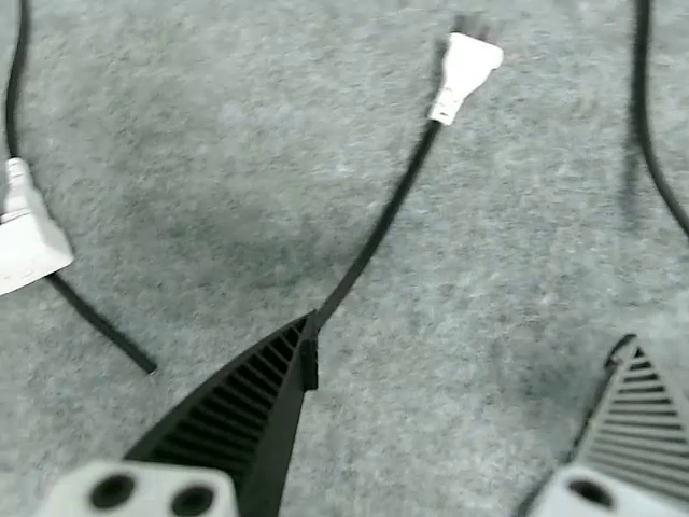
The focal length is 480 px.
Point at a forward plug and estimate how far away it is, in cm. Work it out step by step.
Location: (466, 66)
Edge pixels: (450, 123), (478, 40)
Size in the image = √((478 - 450)² + (123 - 40)²) = 88 px
Real size ≈ 3.7 cm
Distance = focal length · real size / size in the image = 480 · 3.7 / 88 = 20.2 cm
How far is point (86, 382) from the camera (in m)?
0.236
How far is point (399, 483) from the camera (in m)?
0.200
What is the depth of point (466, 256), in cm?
20.9
